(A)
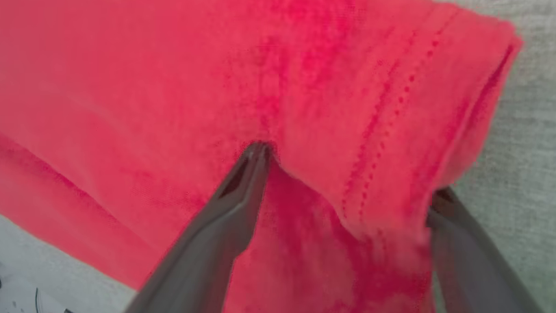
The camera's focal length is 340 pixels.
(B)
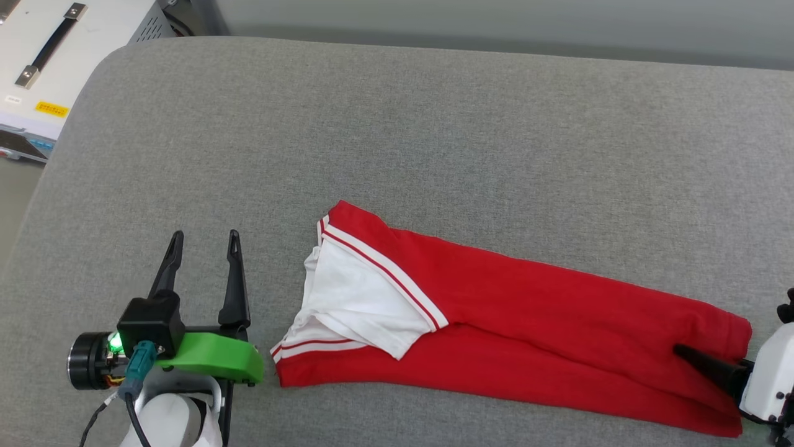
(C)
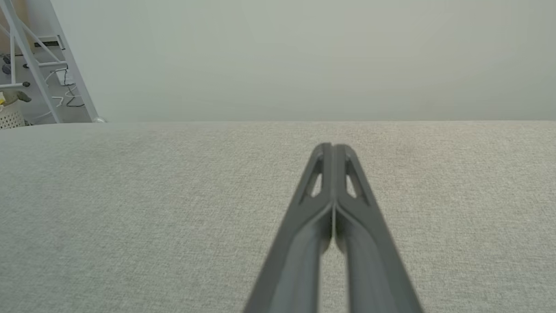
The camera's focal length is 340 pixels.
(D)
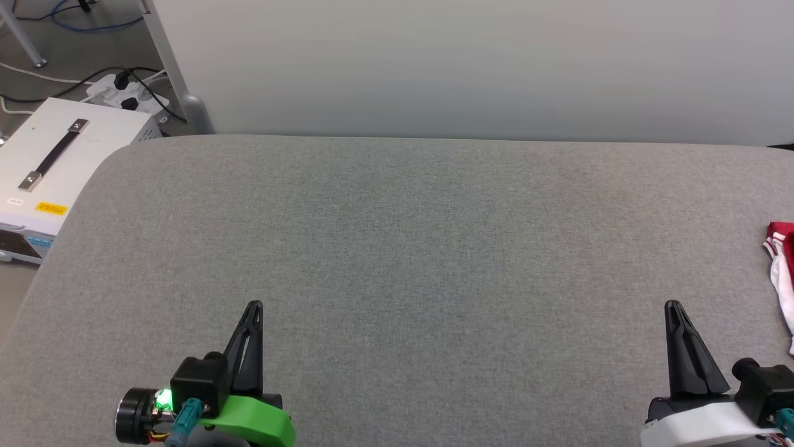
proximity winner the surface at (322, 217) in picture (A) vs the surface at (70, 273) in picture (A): the surface at (322, 217) in picture (A)
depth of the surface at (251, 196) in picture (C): 0.344 m
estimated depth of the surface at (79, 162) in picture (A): 0.172 m
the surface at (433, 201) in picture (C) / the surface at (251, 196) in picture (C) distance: 0.173 m
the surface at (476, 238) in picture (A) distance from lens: 0.069 m
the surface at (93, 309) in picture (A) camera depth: 0.230 m
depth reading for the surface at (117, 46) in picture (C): 0.782 m
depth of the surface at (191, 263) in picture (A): 0.072 m
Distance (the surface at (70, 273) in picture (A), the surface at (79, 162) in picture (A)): 0.101 m
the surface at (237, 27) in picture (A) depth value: 0.107 m
